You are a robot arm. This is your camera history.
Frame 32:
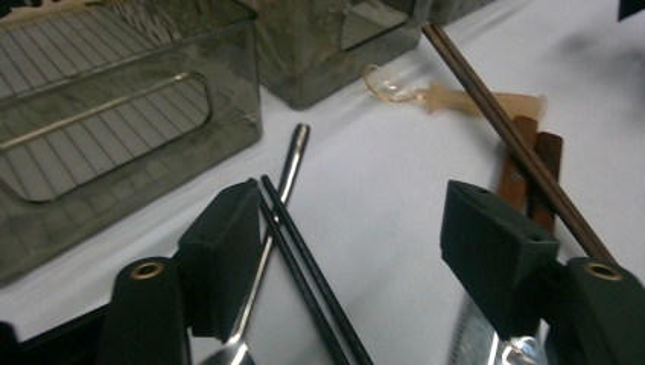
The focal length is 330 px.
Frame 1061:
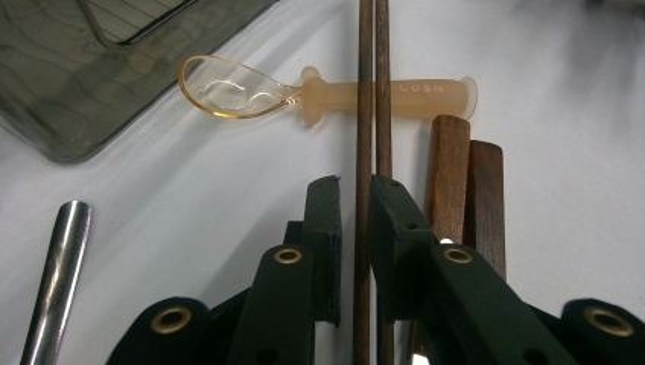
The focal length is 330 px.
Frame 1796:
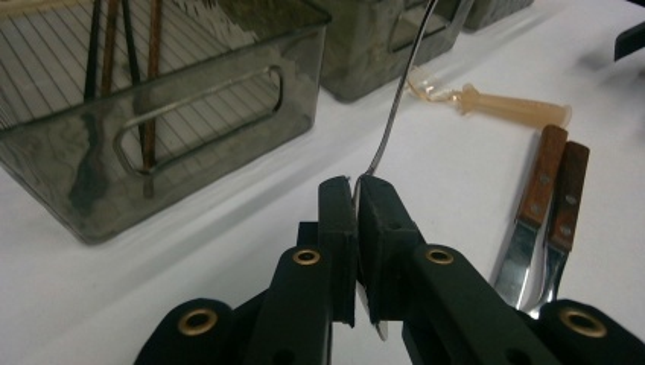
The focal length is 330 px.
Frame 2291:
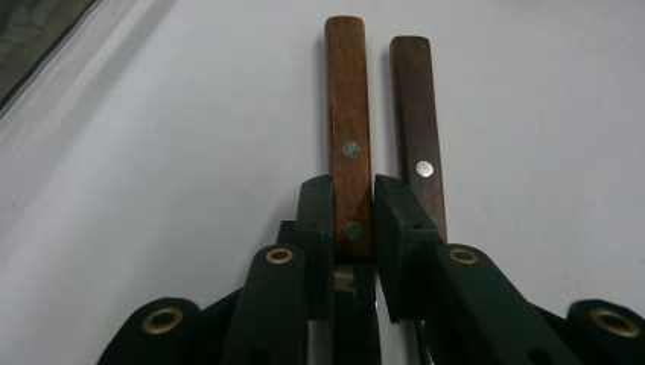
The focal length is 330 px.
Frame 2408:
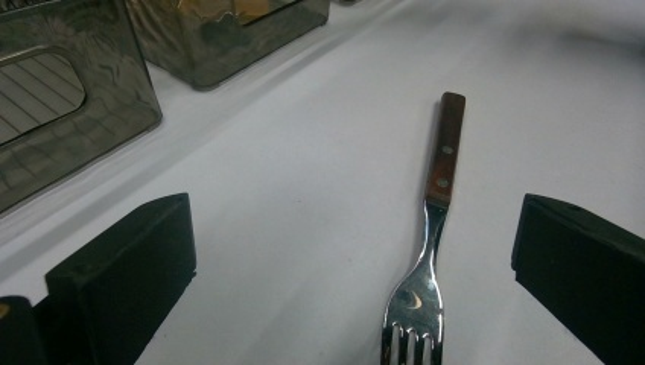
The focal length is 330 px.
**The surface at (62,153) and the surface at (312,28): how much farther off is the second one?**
12.7 centimetres.

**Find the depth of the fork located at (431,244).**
15.8 centimetres.

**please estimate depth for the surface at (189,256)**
8.3 centimetres.

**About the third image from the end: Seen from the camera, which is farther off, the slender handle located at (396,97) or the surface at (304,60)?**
The slender handle located at (396,97).

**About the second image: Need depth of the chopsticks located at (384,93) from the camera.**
13.4 centimetres.

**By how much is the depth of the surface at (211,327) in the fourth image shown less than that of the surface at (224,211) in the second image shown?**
6.3 centimetres.

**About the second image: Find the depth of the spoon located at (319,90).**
14.4 centimetres.

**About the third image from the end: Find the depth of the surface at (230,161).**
18.9 centimetres.

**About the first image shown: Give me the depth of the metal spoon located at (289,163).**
19.8 centimetres.

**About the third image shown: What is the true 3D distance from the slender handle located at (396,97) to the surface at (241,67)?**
13.8 centimetres.

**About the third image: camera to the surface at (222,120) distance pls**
22.0 centimetres.

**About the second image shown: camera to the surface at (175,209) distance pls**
12.3 centimetres.

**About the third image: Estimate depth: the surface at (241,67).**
14.8 centimetres.

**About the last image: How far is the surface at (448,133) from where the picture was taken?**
20.0 centimetres.

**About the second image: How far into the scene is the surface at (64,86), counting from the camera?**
10.2 centimetres.

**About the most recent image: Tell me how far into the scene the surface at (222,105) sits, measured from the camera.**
21.3 centimetres.

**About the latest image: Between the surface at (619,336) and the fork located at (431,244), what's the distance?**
9.7 centimetres.

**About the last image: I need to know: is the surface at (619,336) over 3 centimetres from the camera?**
Yes.

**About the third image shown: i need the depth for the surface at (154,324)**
14.5 centimetres.

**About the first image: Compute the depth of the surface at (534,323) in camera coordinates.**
7.1 centimetres.

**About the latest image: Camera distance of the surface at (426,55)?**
28.0 centimetres.

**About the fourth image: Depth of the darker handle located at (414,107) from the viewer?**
12.1 centimetres.

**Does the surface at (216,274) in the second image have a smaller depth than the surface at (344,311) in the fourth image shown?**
No.

